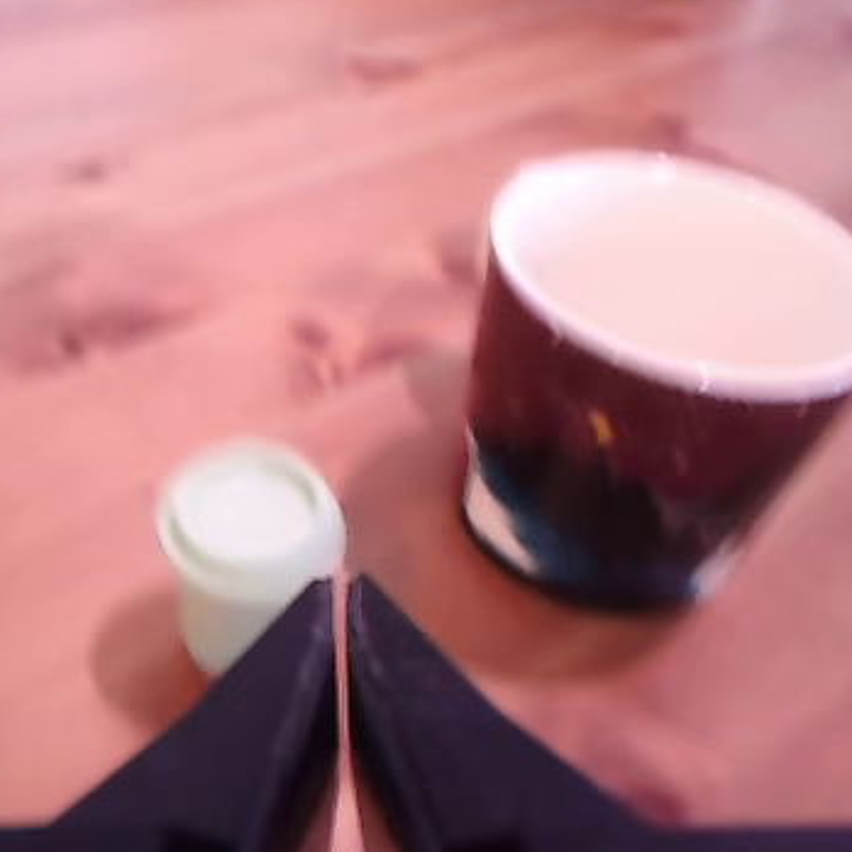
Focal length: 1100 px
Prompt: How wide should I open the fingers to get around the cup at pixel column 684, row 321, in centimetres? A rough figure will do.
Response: 7

